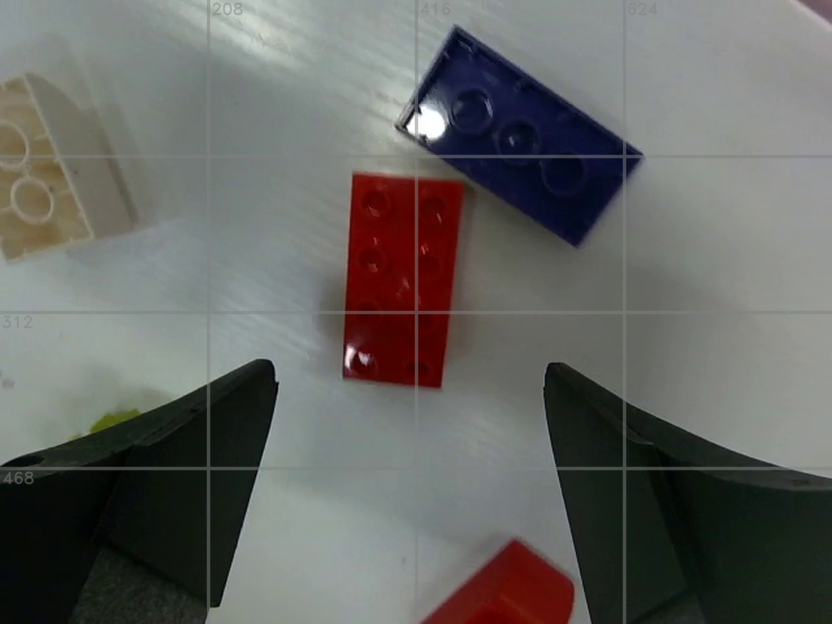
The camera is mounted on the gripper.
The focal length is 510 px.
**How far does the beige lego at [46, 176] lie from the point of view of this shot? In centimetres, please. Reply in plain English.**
14.6 cm or so.

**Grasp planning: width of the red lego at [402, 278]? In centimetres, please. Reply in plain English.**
About 3.1 cm across.

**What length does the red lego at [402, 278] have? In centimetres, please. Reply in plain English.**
About 6.1 cm, I think.

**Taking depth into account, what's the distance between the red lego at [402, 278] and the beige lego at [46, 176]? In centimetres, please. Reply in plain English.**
The distance is about 10.7 cm.

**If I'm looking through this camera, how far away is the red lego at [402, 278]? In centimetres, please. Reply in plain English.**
About 14.9 cm from the camera.

